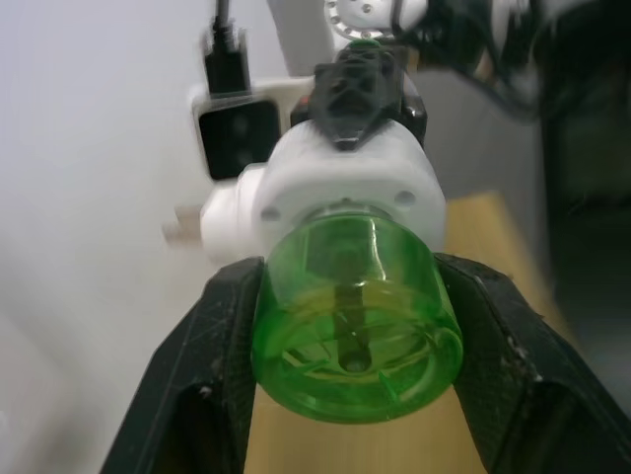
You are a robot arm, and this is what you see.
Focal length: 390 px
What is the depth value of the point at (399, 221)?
103mm

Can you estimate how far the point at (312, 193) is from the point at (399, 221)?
24mm

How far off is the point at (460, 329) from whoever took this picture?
77mm

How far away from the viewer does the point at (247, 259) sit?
83mm

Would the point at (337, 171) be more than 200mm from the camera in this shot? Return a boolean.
False

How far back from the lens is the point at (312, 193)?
100mm

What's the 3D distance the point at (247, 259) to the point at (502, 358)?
51mm

